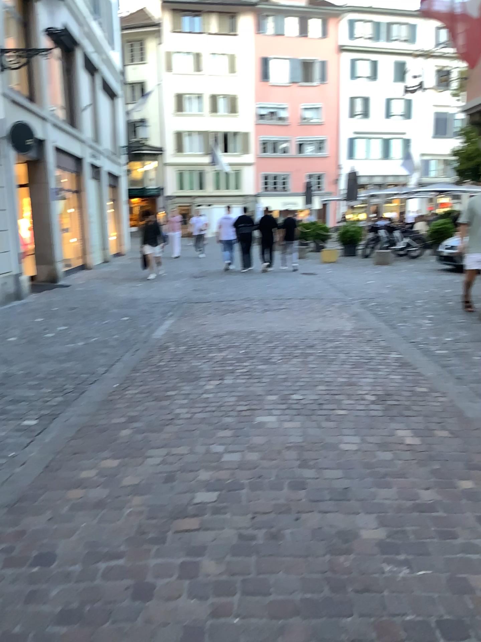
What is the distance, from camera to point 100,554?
82.5 inches

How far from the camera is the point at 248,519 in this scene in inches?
90.5

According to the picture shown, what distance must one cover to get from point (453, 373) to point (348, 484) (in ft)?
7.31

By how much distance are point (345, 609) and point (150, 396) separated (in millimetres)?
2546

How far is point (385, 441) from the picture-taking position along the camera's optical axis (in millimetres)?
3066

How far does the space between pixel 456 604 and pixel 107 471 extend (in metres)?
1.78

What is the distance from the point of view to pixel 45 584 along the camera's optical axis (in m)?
1.93

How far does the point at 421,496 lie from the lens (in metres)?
2.45

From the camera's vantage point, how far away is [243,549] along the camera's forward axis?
2084 millimetres

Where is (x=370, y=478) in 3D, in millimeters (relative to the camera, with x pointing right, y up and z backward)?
(644, -809, -2619)

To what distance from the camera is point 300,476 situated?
2.67 m

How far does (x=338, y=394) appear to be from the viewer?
392 centimetres

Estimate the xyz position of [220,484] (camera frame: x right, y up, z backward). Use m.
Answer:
(-0.09, -0.83, -2.62)

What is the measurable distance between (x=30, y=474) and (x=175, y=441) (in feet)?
2.66

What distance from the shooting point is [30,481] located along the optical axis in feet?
9.16

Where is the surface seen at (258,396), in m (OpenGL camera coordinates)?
(0.14, -0.60, -3.92)

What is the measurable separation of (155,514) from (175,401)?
1.55m
